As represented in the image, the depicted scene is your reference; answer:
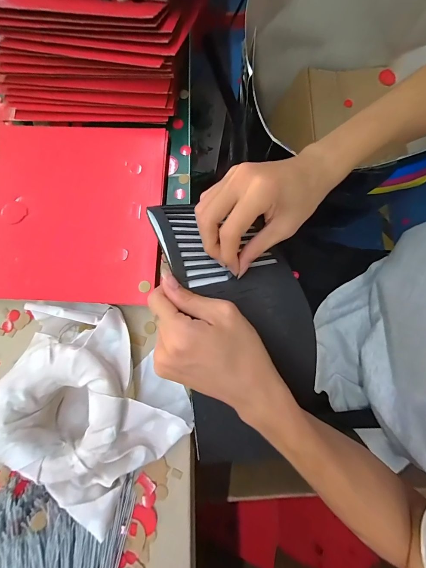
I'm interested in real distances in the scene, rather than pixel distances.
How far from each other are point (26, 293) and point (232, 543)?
0.868 m

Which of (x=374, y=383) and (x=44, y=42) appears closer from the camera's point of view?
(x=44, y=42)

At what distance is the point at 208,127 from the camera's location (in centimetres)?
97.3

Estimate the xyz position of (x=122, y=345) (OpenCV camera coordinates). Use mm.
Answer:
(-98, 63, 290)

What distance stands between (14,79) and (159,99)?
0.180 m

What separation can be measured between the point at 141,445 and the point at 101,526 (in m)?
0.063

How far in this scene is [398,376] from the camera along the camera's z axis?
12.72 inches

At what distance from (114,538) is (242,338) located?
25.8 centimetres

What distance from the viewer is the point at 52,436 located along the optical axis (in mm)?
268

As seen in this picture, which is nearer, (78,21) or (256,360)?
(256,360)

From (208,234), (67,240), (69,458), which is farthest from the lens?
(67,240)

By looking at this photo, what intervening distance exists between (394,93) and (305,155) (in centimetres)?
14.0

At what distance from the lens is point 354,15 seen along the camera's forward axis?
1.184 feet

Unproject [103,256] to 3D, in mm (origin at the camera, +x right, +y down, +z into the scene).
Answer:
(-129, -36, 307)

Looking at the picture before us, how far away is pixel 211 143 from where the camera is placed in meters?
0.969

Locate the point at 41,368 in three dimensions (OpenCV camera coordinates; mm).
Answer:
(-158, 75, 249)

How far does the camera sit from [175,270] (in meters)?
0.227

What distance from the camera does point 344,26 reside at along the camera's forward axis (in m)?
0.379

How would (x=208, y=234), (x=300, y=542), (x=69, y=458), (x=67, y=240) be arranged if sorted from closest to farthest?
1. (x=208, y=234)
2. (x=69, y=458)
3. (x=67, y=240)
4. (x=300, y=542)

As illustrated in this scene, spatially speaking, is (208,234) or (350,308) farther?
(350,308)

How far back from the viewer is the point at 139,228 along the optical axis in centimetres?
30.7

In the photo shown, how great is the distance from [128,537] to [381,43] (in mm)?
738

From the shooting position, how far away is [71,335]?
1.015 feet
